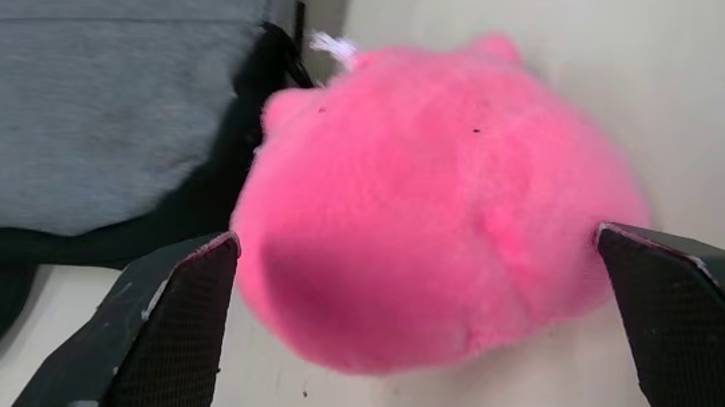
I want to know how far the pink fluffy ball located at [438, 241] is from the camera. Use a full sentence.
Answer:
Measured from the camera, the pink fluffy ball located at [438, 241] is 10.4 cm away.
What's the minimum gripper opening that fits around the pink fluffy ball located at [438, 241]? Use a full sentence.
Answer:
The real-world width of the pink fluffy ball located at [438, 241] is close to 9.0 cm.
